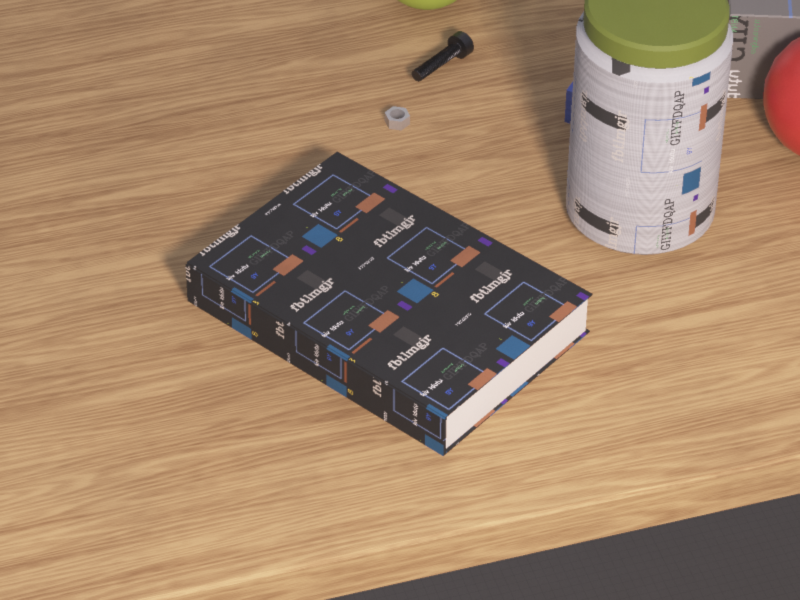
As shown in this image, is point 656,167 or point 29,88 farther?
point 29,88

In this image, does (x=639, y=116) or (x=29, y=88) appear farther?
(x=29, y=88)

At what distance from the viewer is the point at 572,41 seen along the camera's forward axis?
179.6cm

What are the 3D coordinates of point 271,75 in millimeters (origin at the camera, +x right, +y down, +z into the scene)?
(-76, -132, 1769)

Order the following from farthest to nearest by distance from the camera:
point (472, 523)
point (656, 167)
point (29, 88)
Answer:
point (29, 88), point (656, 167), point (472, 523)

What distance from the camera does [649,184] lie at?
5.292ft

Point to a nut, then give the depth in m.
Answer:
(397, 114), 1.739 m

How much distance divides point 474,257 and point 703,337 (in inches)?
5.10

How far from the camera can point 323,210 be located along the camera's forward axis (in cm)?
163.8

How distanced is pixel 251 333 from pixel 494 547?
185mm

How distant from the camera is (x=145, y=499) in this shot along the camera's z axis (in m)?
1.516

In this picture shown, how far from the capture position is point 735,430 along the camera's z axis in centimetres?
155.6

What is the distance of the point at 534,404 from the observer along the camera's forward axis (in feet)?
5.145

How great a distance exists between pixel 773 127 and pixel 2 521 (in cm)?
49.9

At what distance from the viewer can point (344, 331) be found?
1.567m

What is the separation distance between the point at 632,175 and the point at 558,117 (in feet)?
0.465

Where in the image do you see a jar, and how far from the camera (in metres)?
(648, 121), 1.584 metres

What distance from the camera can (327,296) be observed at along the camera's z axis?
1.587 meters

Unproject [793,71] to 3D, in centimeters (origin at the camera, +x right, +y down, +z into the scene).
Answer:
(21.9, -12.7, 167.7)
